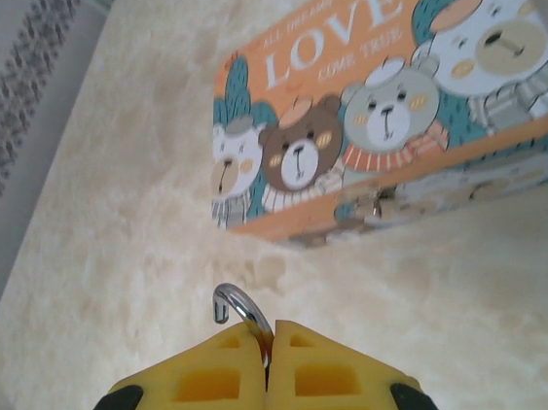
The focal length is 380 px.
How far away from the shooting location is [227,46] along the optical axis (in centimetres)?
40.5

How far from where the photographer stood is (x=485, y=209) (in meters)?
0.204

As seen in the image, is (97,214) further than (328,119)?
Yes

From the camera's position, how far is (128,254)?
399mm

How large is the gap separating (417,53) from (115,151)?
0.424 metres

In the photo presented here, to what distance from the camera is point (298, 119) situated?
0.205 meters

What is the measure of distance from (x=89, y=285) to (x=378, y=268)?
0.343m

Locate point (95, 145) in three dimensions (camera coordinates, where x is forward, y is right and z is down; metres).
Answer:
(0.539, -0.257, -0.086)

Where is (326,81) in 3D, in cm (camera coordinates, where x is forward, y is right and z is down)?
(20.0, 2.7, -6.5)

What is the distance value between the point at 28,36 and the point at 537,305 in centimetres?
81.2

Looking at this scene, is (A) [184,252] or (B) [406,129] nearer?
(B) [406,129]

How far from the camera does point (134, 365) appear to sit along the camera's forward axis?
0.338m

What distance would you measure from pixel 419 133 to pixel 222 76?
0.498ft

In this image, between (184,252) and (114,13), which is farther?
(114,13)

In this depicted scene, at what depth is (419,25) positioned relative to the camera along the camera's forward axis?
0.175 m

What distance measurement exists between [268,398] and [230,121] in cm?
19.9

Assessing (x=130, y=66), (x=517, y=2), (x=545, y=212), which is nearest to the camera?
(x=517, y=2)

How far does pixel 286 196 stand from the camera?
0.193 meters

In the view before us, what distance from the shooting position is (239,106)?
239mm

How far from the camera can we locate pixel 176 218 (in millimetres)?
367

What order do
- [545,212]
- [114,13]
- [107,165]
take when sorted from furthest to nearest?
[114,13] → [107,165] → [545,212]

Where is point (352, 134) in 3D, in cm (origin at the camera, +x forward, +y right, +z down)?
(18.0, 3.7, -3.3)

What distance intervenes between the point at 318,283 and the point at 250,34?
26.6 centimetres
